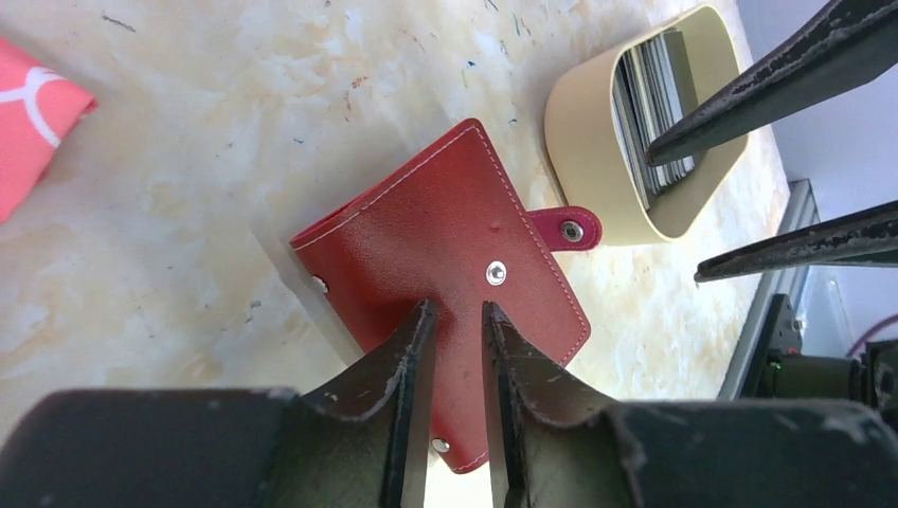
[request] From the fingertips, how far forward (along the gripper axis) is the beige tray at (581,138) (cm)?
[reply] That'd be 9.9 cm.
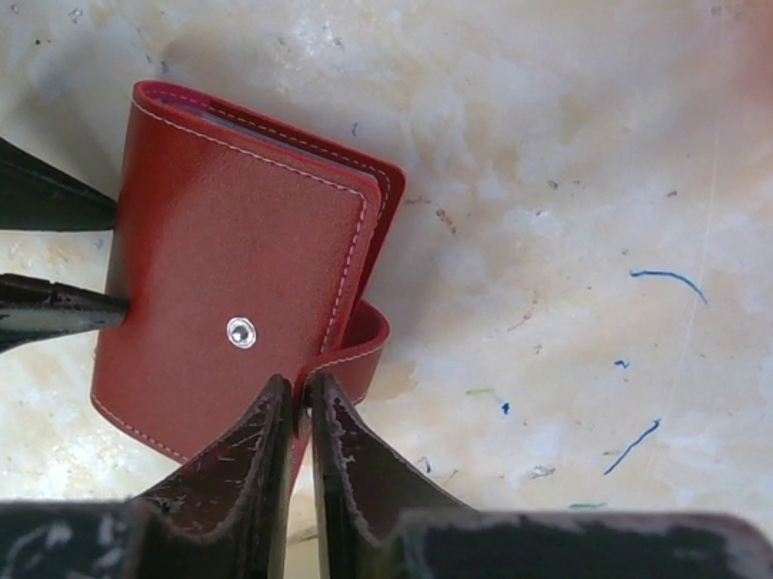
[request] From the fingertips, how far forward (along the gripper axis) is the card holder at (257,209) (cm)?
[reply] That'd be 3.4 cm.
